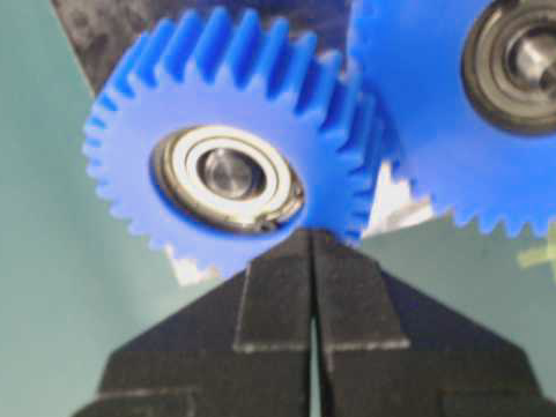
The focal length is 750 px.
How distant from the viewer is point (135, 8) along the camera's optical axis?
202 mm

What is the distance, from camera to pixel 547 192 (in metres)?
0.172

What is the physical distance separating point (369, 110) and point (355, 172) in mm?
14

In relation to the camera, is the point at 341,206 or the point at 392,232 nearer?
the point at 341,206

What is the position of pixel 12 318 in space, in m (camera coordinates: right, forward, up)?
(-0.096, 0.273, -0.040)

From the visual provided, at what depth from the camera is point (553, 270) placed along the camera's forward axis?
0.250m

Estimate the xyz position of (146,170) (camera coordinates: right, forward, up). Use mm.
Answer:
(-31, 176, 9)

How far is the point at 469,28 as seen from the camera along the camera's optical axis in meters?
0.158

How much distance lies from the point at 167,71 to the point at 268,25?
0.157 ft

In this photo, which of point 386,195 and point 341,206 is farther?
point 386,195

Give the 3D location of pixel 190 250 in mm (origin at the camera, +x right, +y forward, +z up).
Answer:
(-21, 184, -10)

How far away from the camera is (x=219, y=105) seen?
0.164m

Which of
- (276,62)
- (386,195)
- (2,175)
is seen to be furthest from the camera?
(2,175)

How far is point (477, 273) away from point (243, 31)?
0.424 feet

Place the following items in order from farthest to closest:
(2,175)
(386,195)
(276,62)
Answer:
(2,175), (386,195), (276,62)

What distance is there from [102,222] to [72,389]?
0.247 feet

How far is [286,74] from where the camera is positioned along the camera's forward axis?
0.515ft

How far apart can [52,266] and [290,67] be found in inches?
5.53

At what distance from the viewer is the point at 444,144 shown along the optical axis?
0.555 feet

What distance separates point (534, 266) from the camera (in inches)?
9.84

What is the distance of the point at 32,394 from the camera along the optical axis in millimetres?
289

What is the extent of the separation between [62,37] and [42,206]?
58 mm

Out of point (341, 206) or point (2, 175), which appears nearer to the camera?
point (341, 206)
